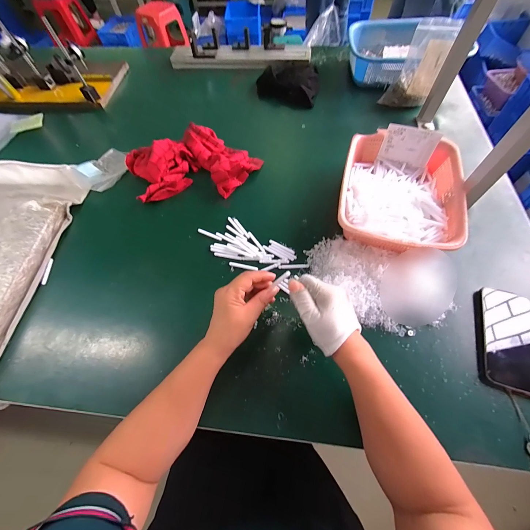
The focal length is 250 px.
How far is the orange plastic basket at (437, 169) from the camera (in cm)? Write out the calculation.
Edges: (338, 203), (467, 203)
Actual size ≈ 26.4 cm
Apparent size = 467 − 338 = 129 px
Distance from the camera = focal length × actual size ÷ apparent size = 250 × 26.4 ÷ 129 = 51.2 cm
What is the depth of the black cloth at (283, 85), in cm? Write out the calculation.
Edges: (256, 85), (318, 85)
Actual size ≈ 19.1 cm
Apparent size = 318 − 256 = 62 px
Distance from the camera = focal length × actual size ÷ apparent size = 250 × 19.1 ÷ 62 = 77.0 cm
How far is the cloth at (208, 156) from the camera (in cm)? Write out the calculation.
Edges: (126, 167), (262, 160)
Actual size ≈ 33.2 cm
Apparent size = √((262 − 126)² + (167 − 160)²) = 136 px
Distance from the camera = focal length × actual size ÷ apparent size = 250 × 33.2 ÷ 136 = 61.0 cm
